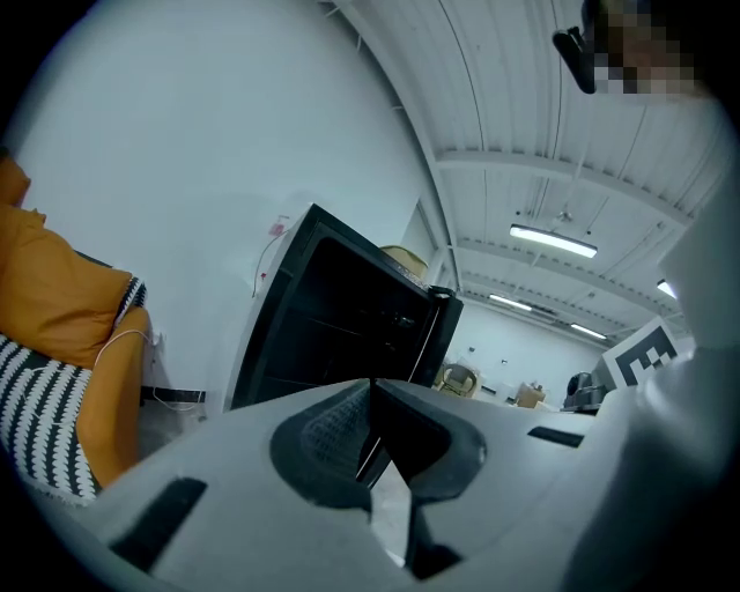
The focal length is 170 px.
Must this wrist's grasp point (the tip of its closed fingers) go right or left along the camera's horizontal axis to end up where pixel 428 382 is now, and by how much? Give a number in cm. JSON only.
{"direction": "right", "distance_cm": 13.2}

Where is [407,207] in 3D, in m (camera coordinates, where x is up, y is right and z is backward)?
(0.946, 0.403, -1.741)

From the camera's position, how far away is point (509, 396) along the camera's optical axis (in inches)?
142.45

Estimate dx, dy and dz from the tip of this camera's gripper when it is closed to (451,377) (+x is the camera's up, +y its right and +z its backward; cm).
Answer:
(-129.8, 131.9, -242.8)

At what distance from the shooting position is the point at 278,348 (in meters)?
0.493

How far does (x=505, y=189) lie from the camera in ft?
5.296

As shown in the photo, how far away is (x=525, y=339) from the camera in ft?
12.484

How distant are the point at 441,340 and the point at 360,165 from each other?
4.158ft

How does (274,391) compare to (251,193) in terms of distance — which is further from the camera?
(251,193)

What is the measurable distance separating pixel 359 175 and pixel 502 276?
411.9cm

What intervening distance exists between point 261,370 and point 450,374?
3007 mm

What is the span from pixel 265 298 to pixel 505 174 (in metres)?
2.483

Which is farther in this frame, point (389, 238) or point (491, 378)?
point (491, 378)

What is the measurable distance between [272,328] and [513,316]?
18.679ft

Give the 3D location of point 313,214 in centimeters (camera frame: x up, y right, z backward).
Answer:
(11.6, -8.1, -23.1)

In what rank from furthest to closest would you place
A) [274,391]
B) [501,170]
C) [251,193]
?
[501,170] → [251,193] → [274,391]

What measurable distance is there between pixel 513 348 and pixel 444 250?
349.8 cm

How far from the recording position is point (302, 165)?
78.0 cm

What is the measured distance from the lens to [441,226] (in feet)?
8.619

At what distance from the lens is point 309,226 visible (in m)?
0.230

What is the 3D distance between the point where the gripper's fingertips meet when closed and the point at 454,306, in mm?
343

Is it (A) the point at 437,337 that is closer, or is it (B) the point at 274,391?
(A) the point at 437,337

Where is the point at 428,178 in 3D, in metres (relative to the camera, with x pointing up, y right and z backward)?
(1.498, 0.747, -1.931)

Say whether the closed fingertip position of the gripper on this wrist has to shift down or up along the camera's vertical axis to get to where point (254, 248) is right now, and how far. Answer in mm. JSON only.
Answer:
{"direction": "up", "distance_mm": 282}

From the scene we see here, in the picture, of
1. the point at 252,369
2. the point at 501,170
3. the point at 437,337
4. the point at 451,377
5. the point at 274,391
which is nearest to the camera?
the point at 252,369

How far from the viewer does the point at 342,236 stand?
0.859 ft

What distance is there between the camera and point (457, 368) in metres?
2.507
